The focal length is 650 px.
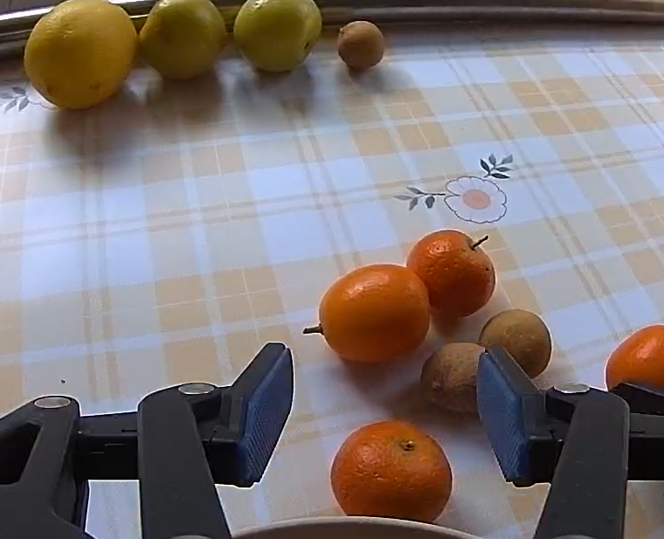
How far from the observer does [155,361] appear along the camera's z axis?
9.34 inches

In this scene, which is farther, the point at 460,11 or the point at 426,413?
the point at 460,11

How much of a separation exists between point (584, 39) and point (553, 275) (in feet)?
0.71

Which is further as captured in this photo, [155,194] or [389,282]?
[155,194]

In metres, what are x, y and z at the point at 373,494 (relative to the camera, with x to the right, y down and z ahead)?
(0.012, 0.068, 0.189)

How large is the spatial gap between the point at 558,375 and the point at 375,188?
0.393 ft

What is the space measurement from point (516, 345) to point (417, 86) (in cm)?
17.9

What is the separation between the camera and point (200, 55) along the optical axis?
320 mm

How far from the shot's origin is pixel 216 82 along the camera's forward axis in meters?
0.34

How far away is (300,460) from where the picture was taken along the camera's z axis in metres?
0.22

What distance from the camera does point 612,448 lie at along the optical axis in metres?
0.08

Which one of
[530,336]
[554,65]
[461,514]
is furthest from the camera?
[554,65]

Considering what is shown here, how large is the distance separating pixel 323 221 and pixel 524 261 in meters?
0.09

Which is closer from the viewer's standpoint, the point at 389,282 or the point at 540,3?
the point at 389,282

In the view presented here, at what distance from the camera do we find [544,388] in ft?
0.81

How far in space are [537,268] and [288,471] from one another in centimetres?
14.2

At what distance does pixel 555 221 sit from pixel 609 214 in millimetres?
33

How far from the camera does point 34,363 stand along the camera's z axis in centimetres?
23.0

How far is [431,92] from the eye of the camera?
350 millimetres

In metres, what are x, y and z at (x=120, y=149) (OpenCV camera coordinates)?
(-0.103, -0.056, 0.301)

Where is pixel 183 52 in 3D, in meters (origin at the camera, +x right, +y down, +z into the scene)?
(-0.077, -0.109, 0.316)

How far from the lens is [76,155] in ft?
0.97

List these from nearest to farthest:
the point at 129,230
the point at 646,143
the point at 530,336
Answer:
the point at 530,336 → the point at 129,230 → the point at 646,143
